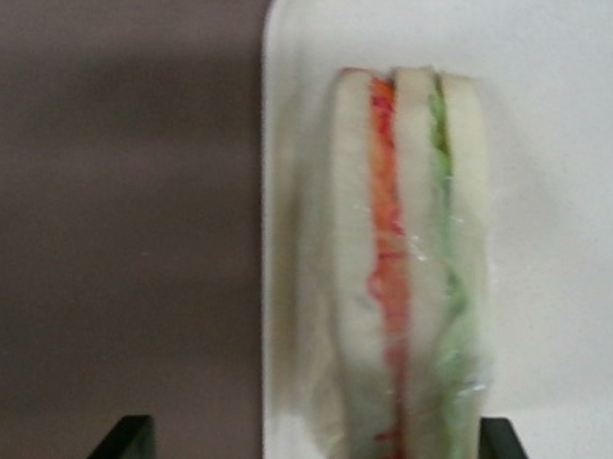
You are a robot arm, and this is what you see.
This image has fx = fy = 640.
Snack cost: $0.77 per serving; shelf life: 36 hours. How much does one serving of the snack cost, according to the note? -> One serving of the snack costs $0.77.
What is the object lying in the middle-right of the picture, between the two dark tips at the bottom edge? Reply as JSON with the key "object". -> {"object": "sandwich"}
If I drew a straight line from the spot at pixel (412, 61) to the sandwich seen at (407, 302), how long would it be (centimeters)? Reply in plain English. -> About 10.6 cm, straight-line.
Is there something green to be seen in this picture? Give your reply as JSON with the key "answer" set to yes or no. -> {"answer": "yes"}
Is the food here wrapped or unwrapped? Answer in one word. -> Wrapped
